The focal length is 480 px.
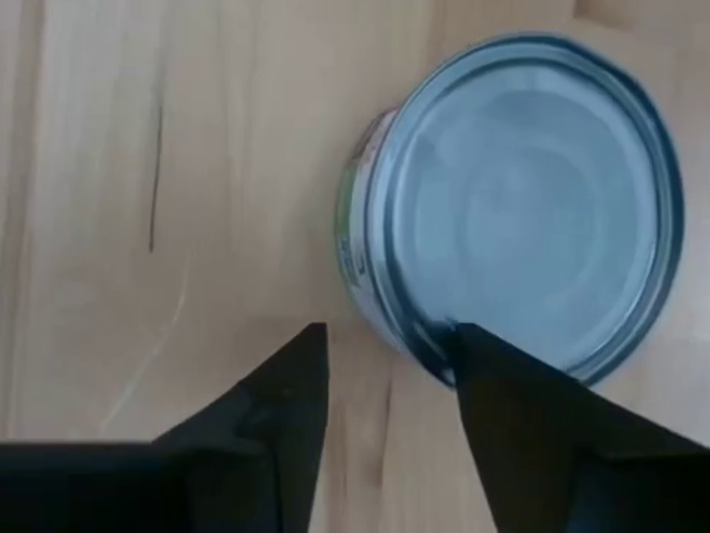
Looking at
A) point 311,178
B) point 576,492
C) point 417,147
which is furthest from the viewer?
point 311,178

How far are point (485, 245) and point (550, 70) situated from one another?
42 millimetres

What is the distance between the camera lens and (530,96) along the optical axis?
0.357 feet

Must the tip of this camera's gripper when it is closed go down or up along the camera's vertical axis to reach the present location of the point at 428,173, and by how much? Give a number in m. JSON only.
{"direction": "up", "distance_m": 0.039}

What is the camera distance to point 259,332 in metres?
0.13

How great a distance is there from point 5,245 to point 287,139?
2.78 inches

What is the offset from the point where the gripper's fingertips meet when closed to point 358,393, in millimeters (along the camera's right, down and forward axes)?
(-9, 18, 27)

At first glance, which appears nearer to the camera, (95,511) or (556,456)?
(95,511)

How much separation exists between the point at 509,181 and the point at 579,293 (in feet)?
0.11

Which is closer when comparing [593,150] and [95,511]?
[95,511]

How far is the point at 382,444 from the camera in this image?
0.461ft

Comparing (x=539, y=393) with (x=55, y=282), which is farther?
(x=55, y=282)

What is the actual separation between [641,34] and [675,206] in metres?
0.07

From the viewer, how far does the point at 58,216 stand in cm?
11.1

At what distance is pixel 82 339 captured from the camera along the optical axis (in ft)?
0.38

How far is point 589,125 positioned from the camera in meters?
0.11

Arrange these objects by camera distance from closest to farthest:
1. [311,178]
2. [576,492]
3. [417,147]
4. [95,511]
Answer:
[95,511] → [576,492] → [417,147] → [311,178]

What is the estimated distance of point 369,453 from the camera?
0.458 ft

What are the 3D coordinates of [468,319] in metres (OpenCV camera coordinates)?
(0.026, 0.012, 0.110)

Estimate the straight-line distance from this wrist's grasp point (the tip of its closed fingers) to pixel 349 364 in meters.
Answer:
0.03

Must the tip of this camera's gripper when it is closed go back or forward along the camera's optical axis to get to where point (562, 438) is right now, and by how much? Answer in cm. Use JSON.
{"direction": "back", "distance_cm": 4.3}

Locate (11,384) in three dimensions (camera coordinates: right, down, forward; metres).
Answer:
(-0.082, 0.028, 0.112)

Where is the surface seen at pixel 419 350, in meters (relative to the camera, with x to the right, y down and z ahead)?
(0.014, 0.018, 0.103)

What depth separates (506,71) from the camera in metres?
0.11

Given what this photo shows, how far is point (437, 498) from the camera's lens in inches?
5.81

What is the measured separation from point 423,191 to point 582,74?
0.154 ft

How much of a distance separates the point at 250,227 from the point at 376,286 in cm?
4.1
